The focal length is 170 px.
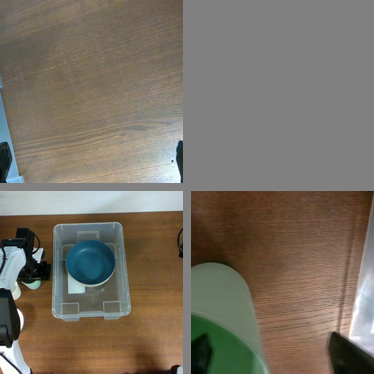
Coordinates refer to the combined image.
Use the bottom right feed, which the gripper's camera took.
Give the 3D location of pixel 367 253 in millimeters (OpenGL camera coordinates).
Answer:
(72, 25, -146)

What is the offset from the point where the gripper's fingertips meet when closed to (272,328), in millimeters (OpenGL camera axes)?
(-3, -11, -67)

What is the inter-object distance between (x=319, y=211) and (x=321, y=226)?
0.01 m

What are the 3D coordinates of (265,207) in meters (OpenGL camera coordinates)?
(-0.013, 0.055, -0.120)

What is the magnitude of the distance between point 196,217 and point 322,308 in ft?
0.43

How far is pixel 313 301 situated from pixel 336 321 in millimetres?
36

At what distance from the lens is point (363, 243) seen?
0.14m

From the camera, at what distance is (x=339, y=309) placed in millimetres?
165

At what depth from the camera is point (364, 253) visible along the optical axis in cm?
14.5

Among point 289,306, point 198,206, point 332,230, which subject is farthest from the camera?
point 289,306

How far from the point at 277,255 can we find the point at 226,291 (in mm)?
62

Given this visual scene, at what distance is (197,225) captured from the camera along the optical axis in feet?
0.38

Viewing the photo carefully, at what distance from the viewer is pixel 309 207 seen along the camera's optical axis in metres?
0.12

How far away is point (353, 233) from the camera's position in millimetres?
138

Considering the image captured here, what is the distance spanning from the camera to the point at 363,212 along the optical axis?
133 mm

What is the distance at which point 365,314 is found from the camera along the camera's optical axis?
0.563ft

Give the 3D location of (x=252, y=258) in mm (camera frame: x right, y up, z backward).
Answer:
(-25, 19, -132)

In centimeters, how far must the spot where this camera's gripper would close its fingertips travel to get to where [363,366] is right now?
5.0

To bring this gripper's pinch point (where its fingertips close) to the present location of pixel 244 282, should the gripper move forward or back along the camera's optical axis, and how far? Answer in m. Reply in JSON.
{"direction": "forward", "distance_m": 0.036}

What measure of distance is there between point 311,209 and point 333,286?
0.07 meters

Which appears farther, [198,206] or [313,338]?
[313,338]

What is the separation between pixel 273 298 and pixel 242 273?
3.6cm

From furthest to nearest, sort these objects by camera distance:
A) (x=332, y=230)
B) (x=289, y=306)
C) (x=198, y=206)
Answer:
1. (x=289, y=306)
2. (x=332, y=230)
3. (x=198, y=206)

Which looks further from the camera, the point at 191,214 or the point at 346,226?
the point at 346,226

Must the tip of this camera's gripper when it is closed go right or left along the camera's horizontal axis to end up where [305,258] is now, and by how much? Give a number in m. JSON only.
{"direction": "right", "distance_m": 0.027}

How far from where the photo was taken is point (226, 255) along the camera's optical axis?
12.8cm

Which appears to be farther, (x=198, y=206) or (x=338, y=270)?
(x=338, y=270)
